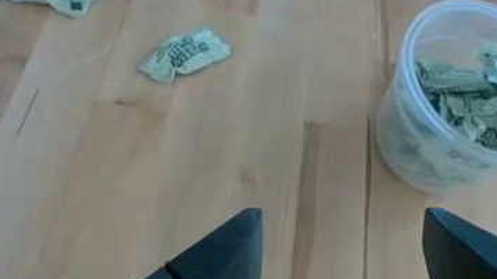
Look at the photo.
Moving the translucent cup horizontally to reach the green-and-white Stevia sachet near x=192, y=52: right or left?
left

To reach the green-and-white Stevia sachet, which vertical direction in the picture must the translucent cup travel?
up

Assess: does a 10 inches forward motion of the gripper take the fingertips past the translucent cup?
yes

